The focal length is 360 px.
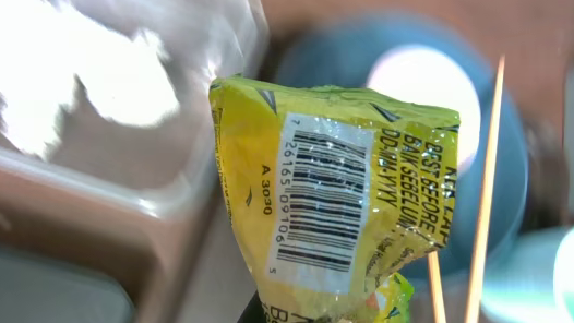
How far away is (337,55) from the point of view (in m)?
0.282

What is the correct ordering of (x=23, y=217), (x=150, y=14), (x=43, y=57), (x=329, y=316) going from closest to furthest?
1. (x=329, y=316)
2. (x=23, y=217)
3. (x=43, y=57)
4. (x=150, y=14)

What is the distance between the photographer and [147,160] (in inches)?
10.10

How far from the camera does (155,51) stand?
281mm

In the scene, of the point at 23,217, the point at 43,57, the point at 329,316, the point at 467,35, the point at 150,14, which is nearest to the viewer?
the point at 329,316

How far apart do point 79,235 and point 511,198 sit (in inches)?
12.23

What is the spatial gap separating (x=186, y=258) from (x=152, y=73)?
0.143 meters

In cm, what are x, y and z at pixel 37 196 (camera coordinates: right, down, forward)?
(-16.8, 2.4, 23.3)

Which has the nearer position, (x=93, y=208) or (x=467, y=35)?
(x=93, y=208)

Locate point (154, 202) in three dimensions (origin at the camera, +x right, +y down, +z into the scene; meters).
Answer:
(-0.094, 0.029, 0.250)

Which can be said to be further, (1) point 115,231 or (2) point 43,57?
(2) point 43,57

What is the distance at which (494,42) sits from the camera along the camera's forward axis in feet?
1.219

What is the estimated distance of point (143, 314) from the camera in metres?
0.228

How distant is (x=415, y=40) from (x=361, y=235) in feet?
0.891

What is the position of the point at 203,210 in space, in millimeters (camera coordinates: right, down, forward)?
(-61, 35, 256)

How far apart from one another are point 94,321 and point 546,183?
0.391 metres

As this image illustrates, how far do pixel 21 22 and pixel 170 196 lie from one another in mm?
173

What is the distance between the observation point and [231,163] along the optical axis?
7.5 cm

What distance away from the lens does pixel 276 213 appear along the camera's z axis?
7.0 cm

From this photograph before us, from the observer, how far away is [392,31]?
0.293m

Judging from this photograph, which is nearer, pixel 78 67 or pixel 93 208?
pixel 93 208

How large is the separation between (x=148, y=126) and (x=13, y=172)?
0.093 metres

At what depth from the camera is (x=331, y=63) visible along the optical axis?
28.2cm
